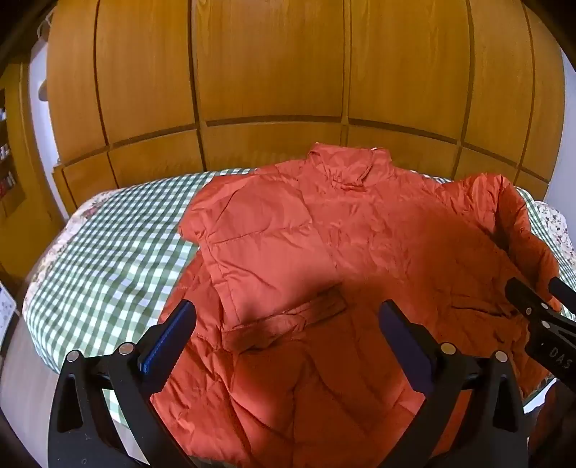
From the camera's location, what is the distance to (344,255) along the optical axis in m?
0.299

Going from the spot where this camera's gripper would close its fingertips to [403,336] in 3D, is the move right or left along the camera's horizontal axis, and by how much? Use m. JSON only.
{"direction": "right", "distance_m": 0.048}

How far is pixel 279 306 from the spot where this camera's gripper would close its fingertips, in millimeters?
106

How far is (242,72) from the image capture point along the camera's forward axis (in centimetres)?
42.3

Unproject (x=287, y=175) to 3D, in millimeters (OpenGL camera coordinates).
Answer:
(-1, 140, -461)

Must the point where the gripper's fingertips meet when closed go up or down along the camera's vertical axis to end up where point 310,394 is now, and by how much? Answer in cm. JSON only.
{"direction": "down", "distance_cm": 9.8}

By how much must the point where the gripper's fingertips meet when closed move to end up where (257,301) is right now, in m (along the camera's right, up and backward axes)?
(-0.032, -0.029, -0.096)

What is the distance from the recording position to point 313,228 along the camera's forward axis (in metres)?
0.279

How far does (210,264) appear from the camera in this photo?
0.816ft

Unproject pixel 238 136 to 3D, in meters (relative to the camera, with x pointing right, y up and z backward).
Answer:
(-0.134, 0.278, -0.535)

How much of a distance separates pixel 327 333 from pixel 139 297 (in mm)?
250

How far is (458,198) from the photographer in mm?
359

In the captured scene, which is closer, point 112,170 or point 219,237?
point 219,237

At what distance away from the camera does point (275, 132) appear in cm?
52.7

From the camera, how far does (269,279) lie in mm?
238

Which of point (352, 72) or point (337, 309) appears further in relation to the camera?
point (352, 72)

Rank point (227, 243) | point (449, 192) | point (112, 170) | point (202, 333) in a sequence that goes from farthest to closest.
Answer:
point (112, 170)
point (449, 192)
point (227, 243)
point (202, 333)

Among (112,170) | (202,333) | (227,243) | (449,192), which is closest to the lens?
(202,333)

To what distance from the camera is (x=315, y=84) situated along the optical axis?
0.440m

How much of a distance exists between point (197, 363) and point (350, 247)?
0.811 ft

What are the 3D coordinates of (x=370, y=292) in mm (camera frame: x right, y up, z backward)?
(97, -61, -245)

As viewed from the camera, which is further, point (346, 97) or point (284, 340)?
point (346, 97)

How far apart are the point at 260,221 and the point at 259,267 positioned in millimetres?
66

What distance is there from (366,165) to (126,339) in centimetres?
51.5

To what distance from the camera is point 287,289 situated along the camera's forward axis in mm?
236

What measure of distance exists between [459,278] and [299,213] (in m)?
0.245

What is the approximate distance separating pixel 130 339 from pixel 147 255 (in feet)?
0.513
